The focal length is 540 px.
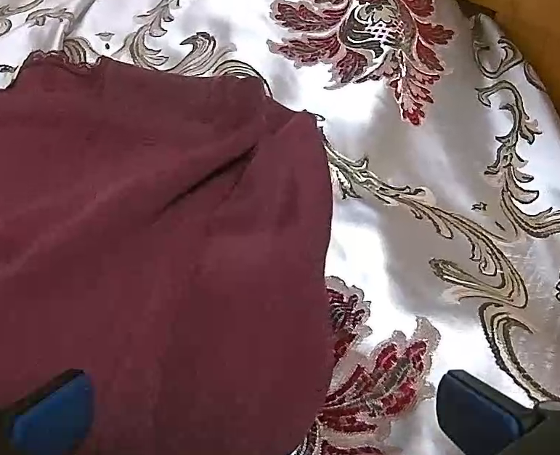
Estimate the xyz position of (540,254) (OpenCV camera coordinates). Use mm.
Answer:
(137, 13, 261)

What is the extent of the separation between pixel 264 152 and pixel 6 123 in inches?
6.05

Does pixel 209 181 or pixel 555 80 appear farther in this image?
pixel 555 80

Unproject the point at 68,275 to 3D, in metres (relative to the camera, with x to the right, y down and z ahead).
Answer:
(-0.085, 0.019, 0.205)

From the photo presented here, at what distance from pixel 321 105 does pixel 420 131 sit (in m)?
0.069

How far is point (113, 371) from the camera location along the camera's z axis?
17.3cm

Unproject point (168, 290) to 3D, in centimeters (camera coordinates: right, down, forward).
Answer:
(-4.3, 2.4, 20.4)

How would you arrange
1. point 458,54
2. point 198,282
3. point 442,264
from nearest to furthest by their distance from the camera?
point 198,282, point 442,264, point 458,54

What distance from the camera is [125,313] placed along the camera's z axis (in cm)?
19.4

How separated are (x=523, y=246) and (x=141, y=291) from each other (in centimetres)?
19.8

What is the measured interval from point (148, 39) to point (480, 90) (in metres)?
0.255

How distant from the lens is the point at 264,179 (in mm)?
242

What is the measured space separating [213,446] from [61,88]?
0.785 ft

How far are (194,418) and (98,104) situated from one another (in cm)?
21.0

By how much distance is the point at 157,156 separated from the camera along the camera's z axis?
26.5 cm

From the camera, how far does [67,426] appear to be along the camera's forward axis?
0.339 feet

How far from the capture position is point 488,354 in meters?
0.172

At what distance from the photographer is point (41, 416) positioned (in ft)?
0.306

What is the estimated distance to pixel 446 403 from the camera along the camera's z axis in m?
0.122

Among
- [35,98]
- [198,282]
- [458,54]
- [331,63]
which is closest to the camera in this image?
[198,282]

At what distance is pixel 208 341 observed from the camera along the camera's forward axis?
187mm

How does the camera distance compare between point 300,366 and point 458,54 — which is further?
point 458,54
